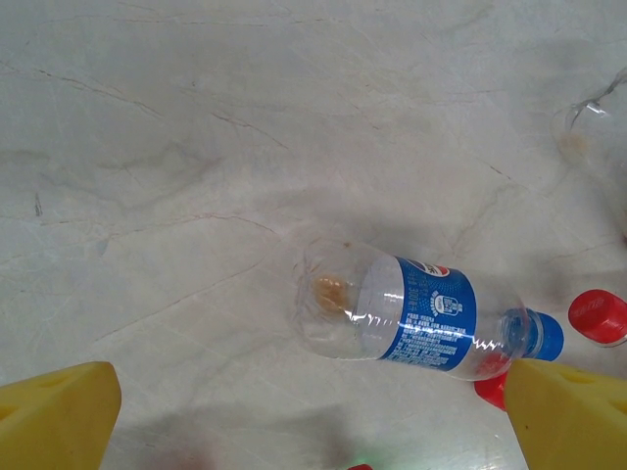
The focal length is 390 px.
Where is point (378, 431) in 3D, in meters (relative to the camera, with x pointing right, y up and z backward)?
(0.043, -0.119, -0.233)

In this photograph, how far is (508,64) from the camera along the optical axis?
279 mm

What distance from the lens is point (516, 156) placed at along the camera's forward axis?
0.271 m

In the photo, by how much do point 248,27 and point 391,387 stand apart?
0.808ft

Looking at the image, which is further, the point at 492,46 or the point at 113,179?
the point at 492,46

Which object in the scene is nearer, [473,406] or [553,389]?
[553,389]

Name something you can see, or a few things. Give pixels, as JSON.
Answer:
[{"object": "blue-labelled clear plastic bottle", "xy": [411, 313]}]

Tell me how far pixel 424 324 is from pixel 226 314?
0.112 metres

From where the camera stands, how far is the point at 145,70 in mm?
234

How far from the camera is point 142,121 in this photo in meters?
0.230

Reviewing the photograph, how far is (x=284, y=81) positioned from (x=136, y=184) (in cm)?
11.3

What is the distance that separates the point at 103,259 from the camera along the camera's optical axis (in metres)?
0.218

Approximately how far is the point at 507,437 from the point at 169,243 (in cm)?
24.6

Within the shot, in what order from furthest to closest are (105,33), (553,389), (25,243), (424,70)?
(424,70) → (105,33) → (25,243) → (553,389)

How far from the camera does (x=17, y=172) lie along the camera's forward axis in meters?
0.215

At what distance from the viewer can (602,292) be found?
0.751 feet

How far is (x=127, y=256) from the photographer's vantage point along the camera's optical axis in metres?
0.220

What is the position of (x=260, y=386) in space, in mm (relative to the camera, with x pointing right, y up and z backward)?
(-28, -88, -224)
